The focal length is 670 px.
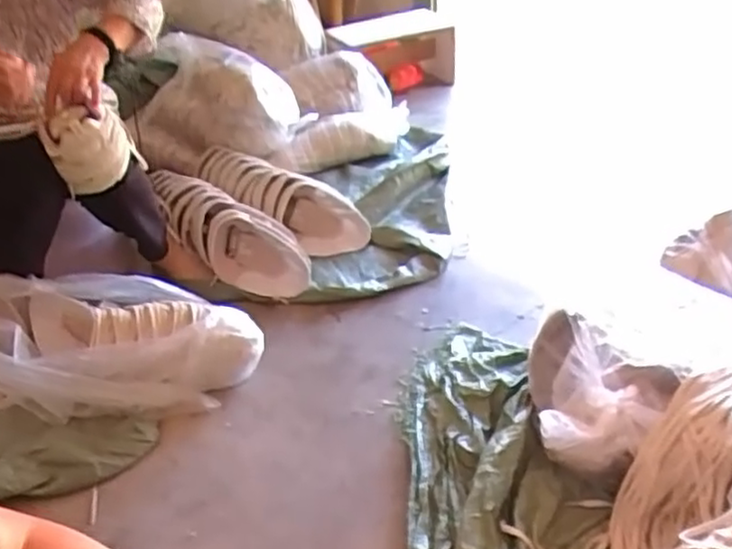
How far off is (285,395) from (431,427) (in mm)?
251

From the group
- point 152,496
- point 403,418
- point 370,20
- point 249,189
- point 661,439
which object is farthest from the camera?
point 370,20

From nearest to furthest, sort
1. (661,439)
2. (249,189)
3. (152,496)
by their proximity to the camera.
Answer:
1. (661,439)
2. (152,496)
3. (249,189)

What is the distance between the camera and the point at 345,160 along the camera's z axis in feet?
5.517

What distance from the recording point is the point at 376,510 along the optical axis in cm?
99.4

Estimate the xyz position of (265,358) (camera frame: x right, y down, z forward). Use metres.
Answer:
(-0.185, 0.154, 1.237)

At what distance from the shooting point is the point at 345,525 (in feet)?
3.229

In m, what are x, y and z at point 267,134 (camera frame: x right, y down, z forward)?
(-0.224, -0.319, 1.524)

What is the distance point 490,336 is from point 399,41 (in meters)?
0.892

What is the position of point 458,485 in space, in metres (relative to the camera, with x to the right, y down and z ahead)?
(0.138, 0.313, 1.000)

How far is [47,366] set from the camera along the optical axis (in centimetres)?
104.6

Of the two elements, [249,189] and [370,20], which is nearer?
[249,189]

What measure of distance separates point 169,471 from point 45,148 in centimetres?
53.8

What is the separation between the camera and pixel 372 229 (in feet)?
4.769

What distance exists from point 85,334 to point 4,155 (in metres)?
0.331

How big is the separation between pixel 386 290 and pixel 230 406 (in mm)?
397

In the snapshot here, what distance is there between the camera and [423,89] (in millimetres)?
1844

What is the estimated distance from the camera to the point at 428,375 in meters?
1.179

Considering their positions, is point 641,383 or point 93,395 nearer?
point 641,383

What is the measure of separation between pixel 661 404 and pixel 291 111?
1.063 m

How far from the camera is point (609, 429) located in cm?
92.5

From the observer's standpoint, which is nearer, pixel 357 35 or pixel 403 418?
pixel 403 418

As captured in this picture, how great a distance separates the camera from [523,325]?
1.302m
